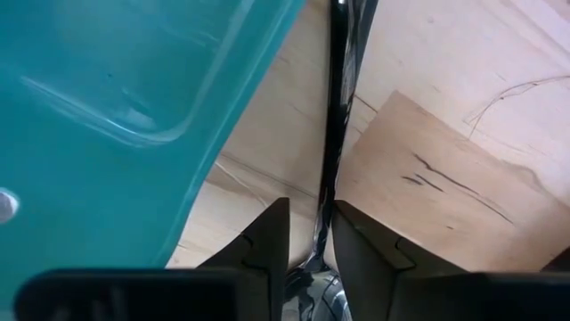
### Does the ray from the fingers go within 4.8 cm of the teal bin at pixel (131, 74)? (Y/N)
N.

